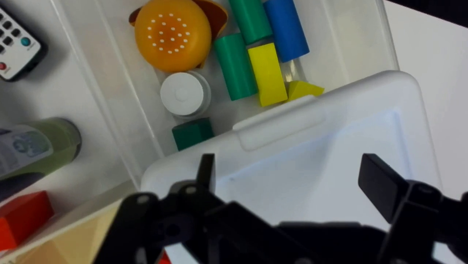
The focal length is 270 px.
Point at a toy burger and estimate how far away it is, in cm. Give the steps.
Pixel: (173, 36)
Edges: (135, 36), (218, 36)
Size in pixels = 218 − 135 = 83 px
Physical size ≈ 7.2 cm
Distance from the camera = focal length × physical size / size in pixels = 270 × 7.2 / 83 = 23.4 cm
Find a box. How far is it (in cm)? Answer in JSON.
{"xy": [351, 47], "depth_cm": 28.6}
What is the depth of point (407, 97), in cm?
17.4
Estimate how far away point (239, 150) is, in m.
0.17
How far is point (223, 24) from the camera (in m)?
0.25
